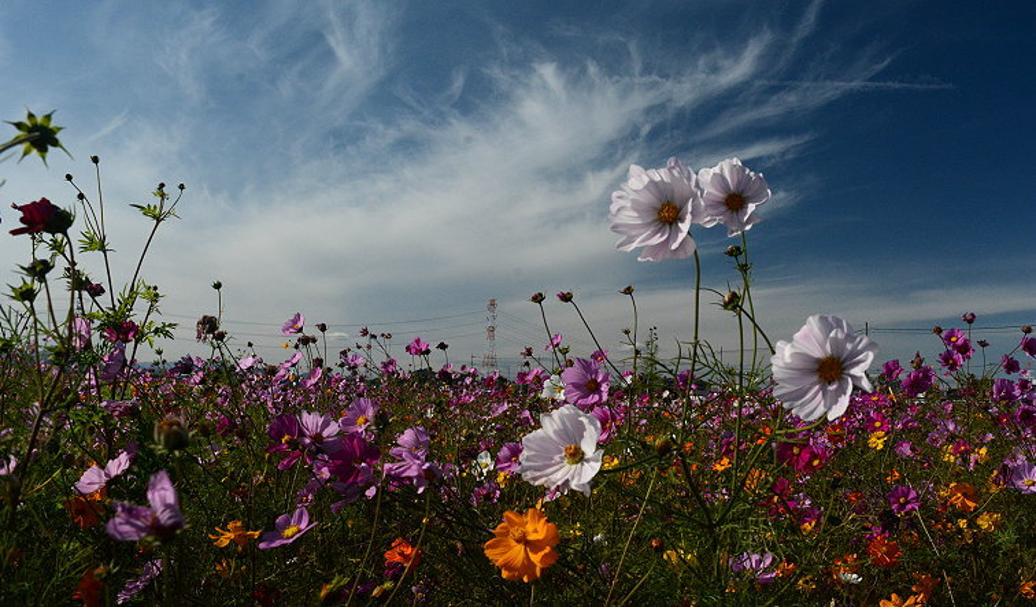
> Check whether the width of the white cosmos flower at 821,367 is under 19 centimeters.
yep
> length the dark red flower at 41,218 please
5.0 centimeters
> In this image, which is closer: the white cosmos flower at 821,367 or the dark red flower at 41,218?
the white cosmos flower
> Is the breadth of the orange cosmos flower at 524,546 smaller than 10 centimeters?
yep
